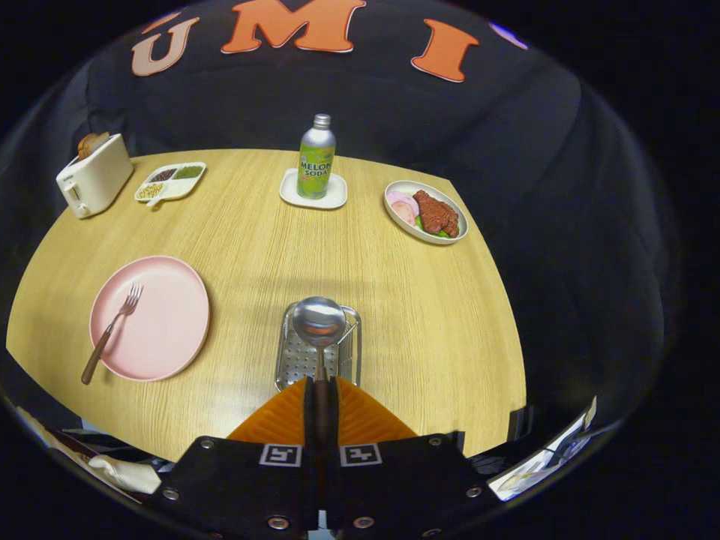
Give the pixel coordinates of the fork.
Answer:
[112, 330]

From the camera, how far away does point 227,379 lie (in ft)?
0.768

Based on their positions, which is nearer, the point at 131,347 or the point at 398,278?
the point at 131,347

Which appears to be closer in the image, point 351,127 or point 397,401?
point 397,401

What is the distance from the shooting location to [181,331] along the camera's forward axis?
0.249 m

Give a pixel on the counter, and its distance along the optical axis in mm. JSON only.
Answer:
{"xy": [421, 315], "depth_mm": 366}

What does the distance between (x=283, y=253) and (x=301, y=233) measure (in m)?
0.059

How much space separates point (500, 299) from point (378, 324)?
0.279 metres

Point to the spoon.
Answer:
[319, 322]

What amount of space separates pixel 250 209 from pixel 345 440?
1.489 feet

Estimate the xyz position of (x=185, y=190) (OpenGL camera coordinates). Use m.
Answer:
(-0.354, 0.198, -0.393)

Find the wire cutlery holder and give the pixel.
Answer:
(353, 345)

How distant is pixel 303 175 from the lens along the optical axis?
41.5 centimetres

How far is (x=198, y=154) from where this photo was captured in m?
0.514

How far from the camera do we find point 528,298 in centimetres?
72.5

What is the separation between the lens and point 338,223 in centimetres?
45.1

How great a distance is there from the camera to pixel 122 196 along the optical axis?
1.175 feet

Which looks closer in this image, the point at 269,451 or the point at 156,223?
the point at 269,451

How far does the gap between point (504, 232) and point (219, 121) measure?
110.8cm

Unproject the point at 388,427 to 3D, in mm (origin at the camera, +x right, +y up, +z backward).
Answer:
(15, -75, -82)

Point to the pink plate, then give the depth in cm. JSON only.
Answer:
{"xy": [166, 315], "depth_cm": 25.4}

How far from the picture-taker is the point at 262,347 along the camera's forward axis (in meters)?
0.275
